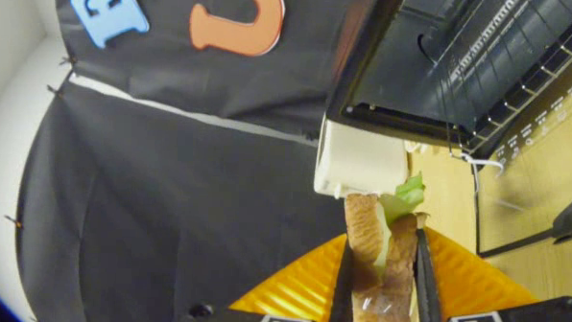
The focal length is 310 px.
Relative to the camera, the orange ribbed plate @ x=295, y=285 sits at a depth of 10.2 cm.
In this image, the depth of the cream-white block @ x=359, y=161 is roughly 47.8 cm.
A string stretched from the orange ribbed plate @ x=295, y=285 to the sandwich @ x=382, y=281 would measure 3.9 cm.
Relative to the camera, the sandwich @ x=382, y=281 sits at a depth of 11.6 cm.
From where the picture was taken, the spot at x=223, y=75 is about 94.1 cm away.
Comparing the spot at x=413, y=85 with the spot at x=345, y=174, the object at greater depth is the spot at x=345, y=174.
The range from the camera to the spot at x=387, y=249 is 12.1 cm.
Going straight from the spot at x=345, y=174 to the spot at x=387, y=101 covers 23.1 cm.
